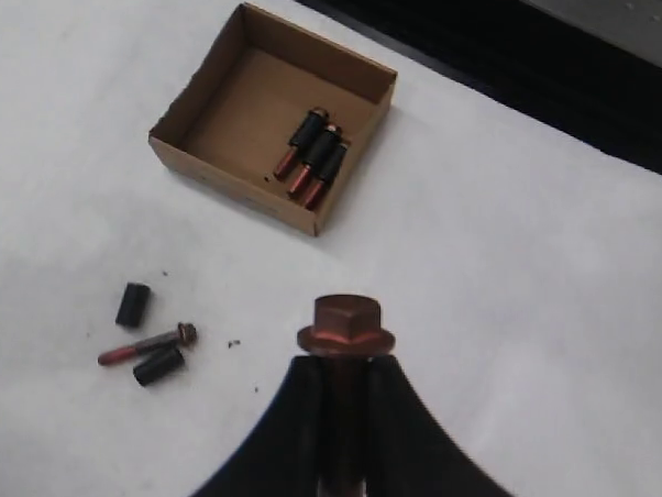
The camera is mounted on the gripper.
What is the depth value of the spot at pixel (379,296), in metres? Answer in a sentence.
The spot at pixel (379,296) is at a depth of 0.462 metres.
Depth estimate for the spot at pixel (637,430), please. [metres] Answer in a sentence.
Relative to the camera, the spot at pixel (637,430) sits at a depth of 0.435 metres.
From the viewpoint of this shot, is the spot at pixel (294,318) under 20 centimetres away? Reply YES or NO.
NO
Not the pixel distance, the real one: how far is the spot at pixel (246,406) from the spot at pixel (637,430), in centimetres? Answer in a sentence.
The real-world distance between the spot at pixel (246,406) and the spot at pixel (637,430) is approximately 31.2 centimetres.
